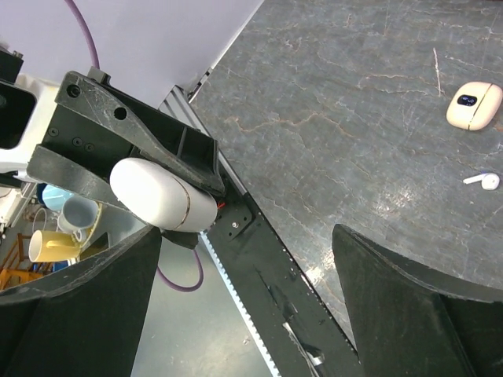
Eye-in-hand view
1. Turned upside down by a half turn, would the image show the peach case located at x=474, y=105 in its right half?
no
2. If this photo were mirrored left to right, would the part of the peach case located at x=474, y=105 end up on the left half?
yes
3. Would turning the camera to the left make the white case located at x=163, y=195 drift toward the edge of the frame?
no
4. If the goal is to get the white case located at x=163, y=195 farther from the photo's vertical midline, should I tap its left or right side?
right
